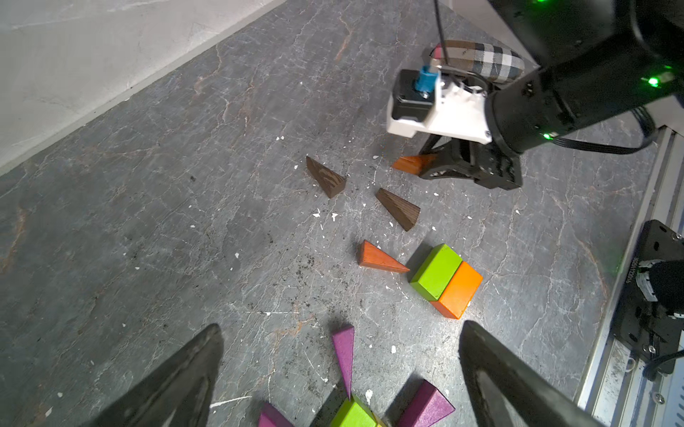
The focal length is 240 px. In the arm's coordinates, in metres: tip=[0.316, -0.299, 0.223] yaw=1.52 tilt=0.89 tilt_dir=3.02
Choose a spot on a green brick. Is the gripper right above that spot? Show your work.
Green brick: at (433, 276)
Going straight down, the gripper lands at: (326, 324)
Gap right in the image ≈ 0.125 m
Gap up in the image ≈ 0.048 m
Image right, in the arm's axes = (cos(yaw), sin(yaw)) = (cos(1.52), sin(1.52)) = (0.051, 0.999)
Image up, in the arm's axes = (-sin(yaw), cos(yaw)) = (-0.999, 0.051)
Move = gap right * image right + gap up * image up = 0.125 * (0.051, 0.999) + 0.048 * (-0.999, 0.051) = (-0.042, 0.127) m
New position = tip + move = (0.316, -0.299) + (-0.042, 0.127) = (0.274, -0.172) m
Distance to move = sqrt((-0.042)^2 + 0.127^2) = 0.134 m
Lined up (within 0.02 m)? 0.134 >= 0.02, so no
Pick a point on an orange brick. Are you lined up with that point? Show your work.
Orange brick: at (464, 283)
Going straight down, the gripper lands at: (326, 324)
Gap right in the image ≈ 0.162 m
Gap up in the image ≈ 0.041 m
Image right, in the arm's axes = (cos(yaw), sin(yaw)) = (cos(1.52), sin(1.52)) = (0.051, 0.999)
Image up, in the arm's axes = (-sin(yaw), cos(yaw)) = (-0.999, 0.051)
Move = gap right * image right + gap up * image up = 0.162 * (0.051, 0.999) + 0.041 * (-0.999, 0.051) = (-0.033, 0.164) m
New position = tip + move = (0.316, -0.299) + (-0.033, 0.164) = (0.283, -0.135) m
Distance to move = sqrt((-0.033)^2 + 0.164^2) = 0.167 m
Lined up (within 0.02 m)? 0.167 >= 0.02, so no
